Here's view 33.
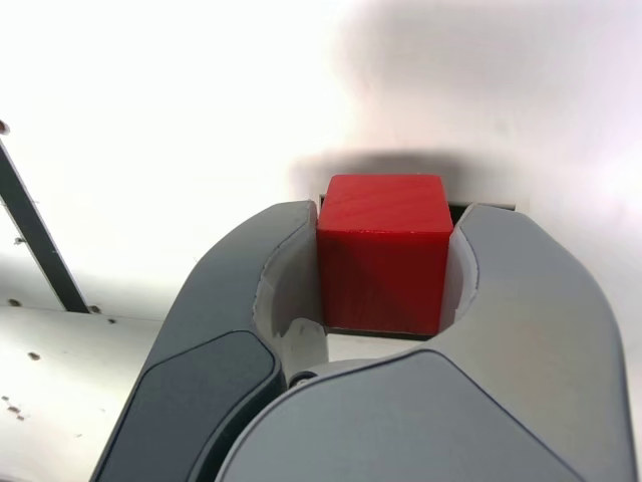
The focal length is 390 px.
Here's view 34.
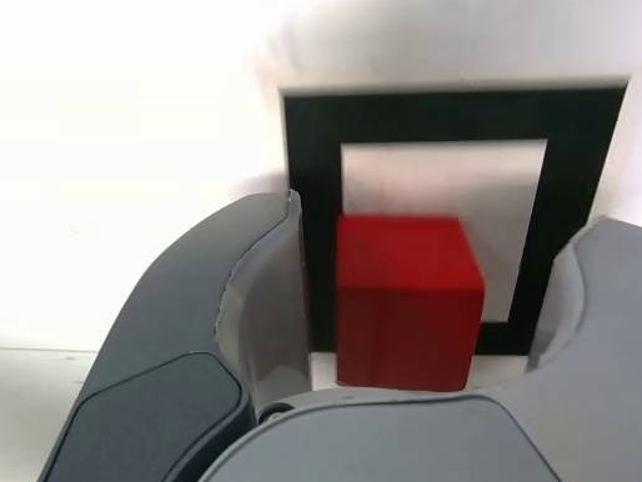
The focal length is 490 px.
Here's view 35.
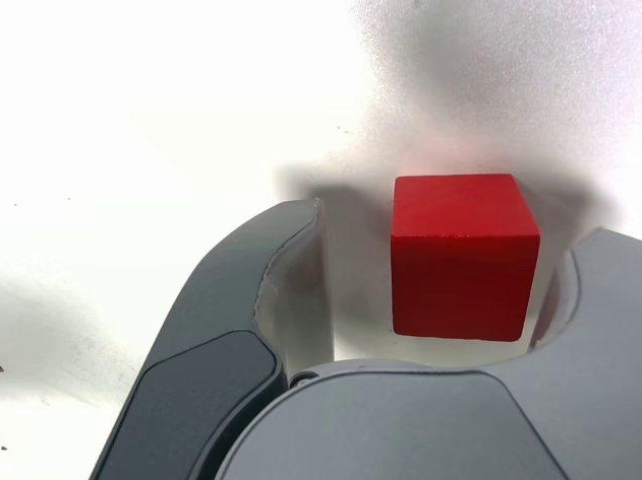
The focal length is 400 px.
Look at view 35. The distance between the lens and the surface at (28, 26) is 141 millimetres.
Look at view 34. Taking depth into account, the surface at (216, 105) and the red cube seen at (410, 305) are 82 millimetres apart.
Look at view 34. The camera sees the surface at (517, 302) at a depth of 181 millimetres.
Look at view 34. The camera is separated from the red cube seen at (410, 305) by 136 millimetres.
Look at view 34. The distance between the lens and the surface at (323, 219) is 166 millimetres.
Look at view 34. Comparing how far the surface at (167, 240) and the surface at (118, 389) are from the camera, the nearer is the surface at (118, 389).
